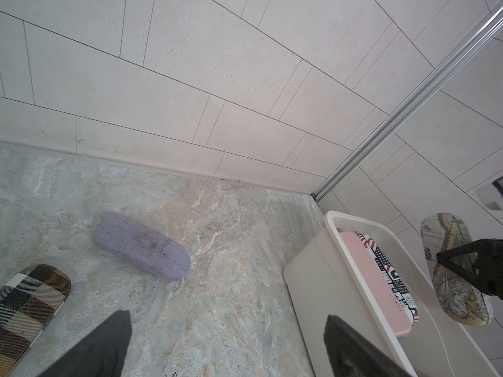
Operator: Distance from the end of the fingers to the plaid case @ column 5, row 323, please. (Unit: millimeters) No need to be exact. Digits only.
Robot: 272
Operator: What side-to-side motion aligns the claw with the lilac case @ column 141, row 251? (Unit: millimeters) No need to be exact. Digits only. Use signs: + is right.
Robot: -140
